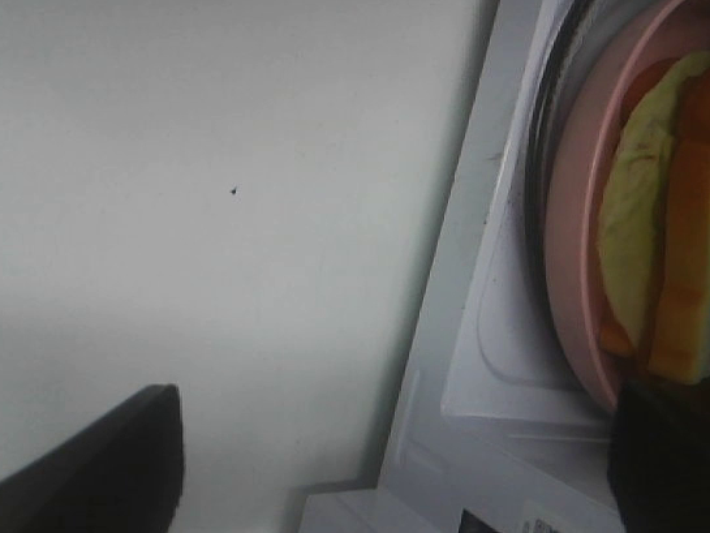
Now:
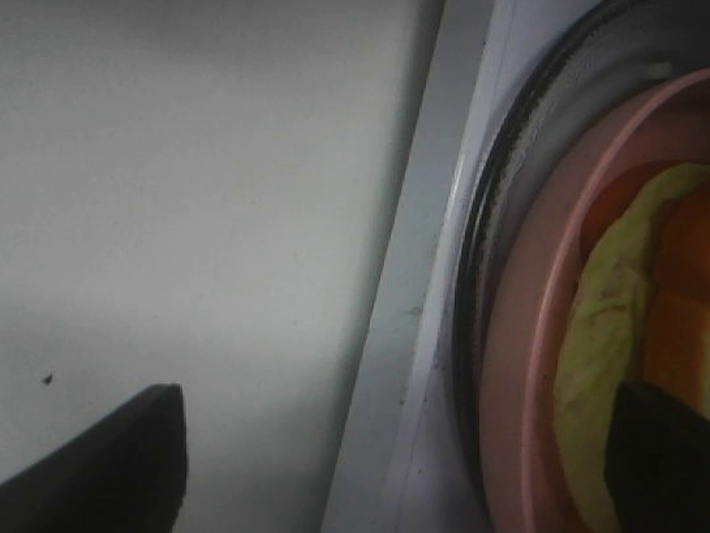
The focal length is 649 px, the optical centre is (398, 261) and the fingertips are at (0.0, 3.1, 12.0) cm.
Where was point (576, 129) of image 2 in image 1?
[619, 27]
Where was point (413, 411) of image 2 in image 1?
[493, 230]
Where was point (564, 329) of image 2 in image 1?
[609, 172]
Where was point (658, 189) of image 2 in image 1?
[682, 68]
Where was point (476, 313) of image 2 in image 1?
[542, 160]
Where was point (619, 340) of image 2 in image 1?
[649, 182]
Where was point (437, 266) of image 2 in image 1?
[514, 122]
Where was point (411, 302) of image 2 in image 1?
[491, 152]
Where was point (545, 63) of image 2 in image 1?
out of view
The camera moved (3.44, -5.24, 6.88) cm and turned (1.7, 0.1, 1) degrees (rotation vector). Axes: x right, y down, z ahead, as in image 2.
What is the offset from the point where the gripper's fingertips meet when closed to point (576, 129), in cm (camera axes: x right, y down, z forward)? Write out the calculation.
In image 1: (619, 27)
Lens distortion: small
Corrected for the turn = (619, 27) rotated by (-1.7, -0.1, -1) degrees = (612, 45)
Parallax in y = 45 − 129 = -84 px
Pixels from centre = 45 − 261 = -216 px
Depth = (focal length × move down − pixels from centre × move ahead) ÷ parallax = (649 × (-5.24) − (-216) × 6.88) ÷ (-84) = (-3400.76 − (-1486.08)) ÷ (-84) = -1914.68 ÷ (-84) = 22.8 cm
Right of the camera = (x − centre x) × depth ÷ focal length = (576 − 398) × 22.8 ÷ 649 = 6.3 cm
Down from the camera = (y − centre y) × depth ÷ focal length = (129 − 261) × 22.8 ÷ 649 = -4.6 cm
From the fingertips = (right, down, depth) − fingertips = (6.3, -4.6, 22.8) − (0.0, 3.1, 12.0) = (6.3, -7.7, 10.8) cm
Between the fingers? no
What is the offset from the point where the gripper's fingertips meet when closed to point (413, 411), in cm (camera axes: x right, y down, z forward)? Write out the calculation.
In image 1: (493, 230)
Lens distortion: small
Corrected for the turn = (493, 230) rotated by (-1.7, -0.1, -1) degrees = (491, 248)
Parallax in y = 248 − 411 = -163 px
Pixels from centre = 248 − 261 = -13 px
Depth = (focal length × move down − pixels from centre × move ahead) ÷ parallax = (649 × (-5.24) − (-13) × 6.88) ÷ (-163) = (-3400.76 − (-89.44)) ÷ (-163) = -3311.32 ÷ (-163) = 20.3 cm
Right of the camera = (x − centre x) × depth ÷ focal length = (413 − 398) × 20.3 ÷ 649 = 0.5 cm
Down from the camera = (y − centre y) × depth ÷ focal length = (411 − 261) × 20.3 ÷ 649 = 4.7 cm
From the fingertips = (right, down, depth) − fingertips = (0.5, 4.7, 20.3) − (0.0, 3.1, 12.0) = (0.5, 1.6, 8.3) cm
Between the fingers? no
